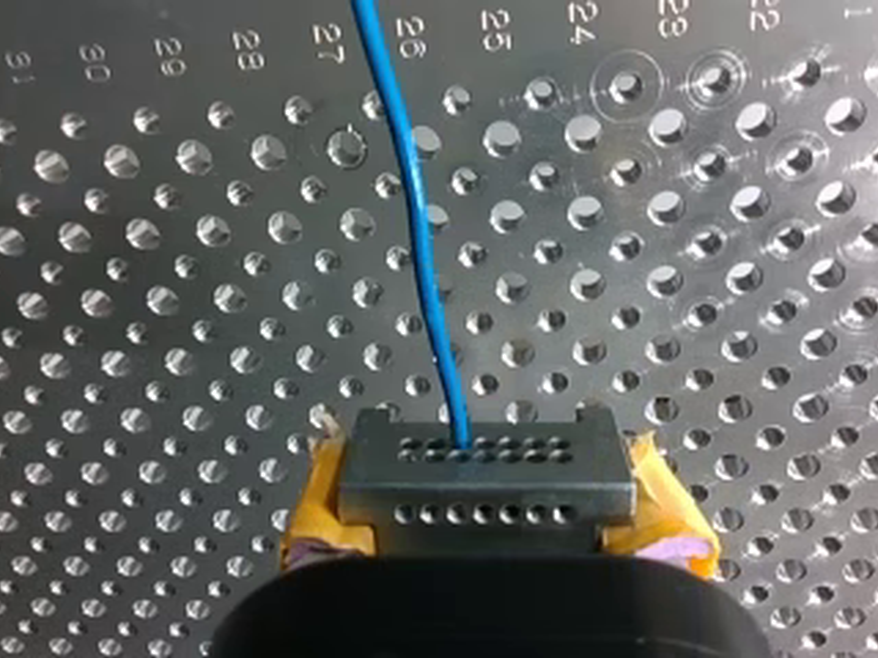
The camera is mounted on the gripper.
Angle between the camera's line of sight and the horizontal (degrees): 62 deg
